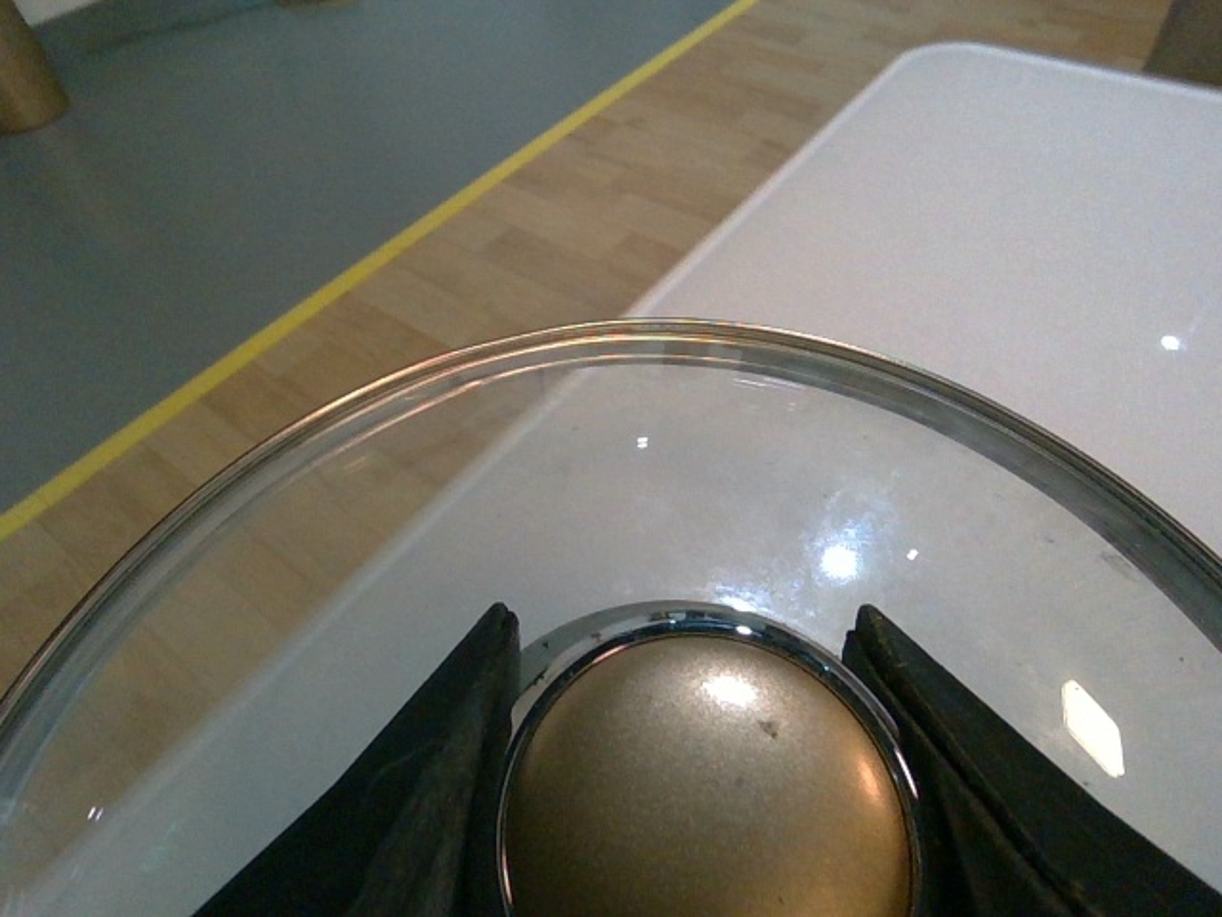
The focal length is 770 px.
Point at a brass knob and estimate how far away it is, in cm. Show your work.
Location: (707, 784)
Endpoints: (512, 775), (894, 775)
Apparent size = 894 - 512 = 382 px
Real size ≈ 3.9 cm
Depth = focal length · real size / apparent size = 770 · 3.9 / 382 = 7.9 cm
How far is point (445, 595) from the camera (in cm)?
27.3
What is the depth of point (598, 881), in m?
0.071
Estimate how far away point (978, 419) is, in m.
0.166
